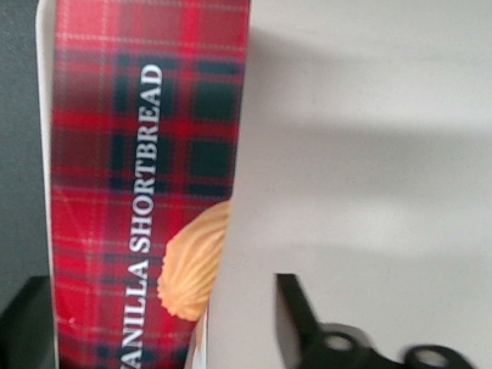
In the wrist camera image, pointing straight at the red cookie box at 143,189 requires the gripper to move up.
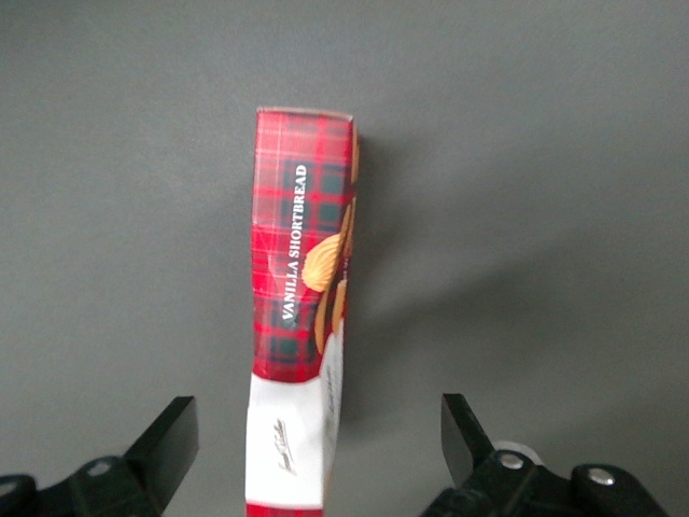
In the wrist camera image, pointing straight at the red cookie box at 303,323 requires the gripper to move up.
